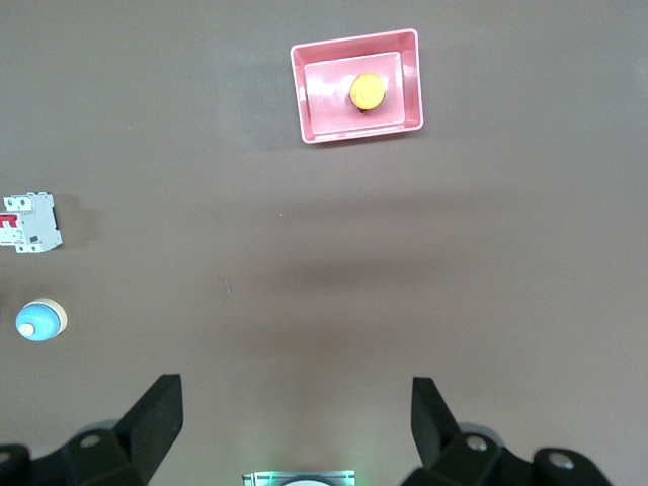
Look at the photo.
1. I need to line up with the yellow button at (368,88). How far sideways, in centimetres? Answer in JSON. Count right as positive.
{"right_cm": 6.0}
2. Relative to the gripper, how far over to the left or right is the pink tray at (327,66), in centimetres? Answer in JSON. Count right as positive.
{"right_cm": 1.6}
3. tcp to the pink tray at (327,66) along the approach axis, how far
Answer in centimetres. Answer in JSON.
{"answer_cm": 37.3}
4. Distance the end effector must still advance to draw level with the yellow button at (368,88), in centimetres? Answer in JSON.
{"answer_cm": 29.7}
